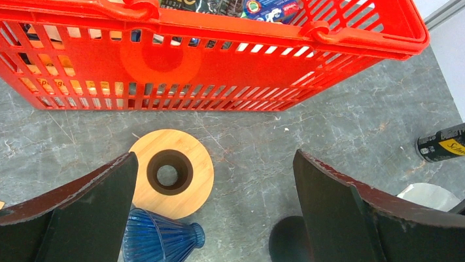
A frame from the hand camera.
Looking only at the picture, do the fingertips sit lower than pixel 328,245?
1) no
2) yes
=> 1
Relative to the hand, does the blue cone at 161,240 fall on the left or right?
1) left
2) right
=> 1
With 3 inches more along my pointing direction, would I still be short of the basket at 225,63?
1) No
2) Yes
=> 2
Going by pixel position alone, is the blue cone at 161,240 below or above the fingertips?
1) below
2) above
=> 1
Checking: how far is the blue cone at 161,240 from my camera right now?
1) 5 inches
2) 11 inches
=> 2
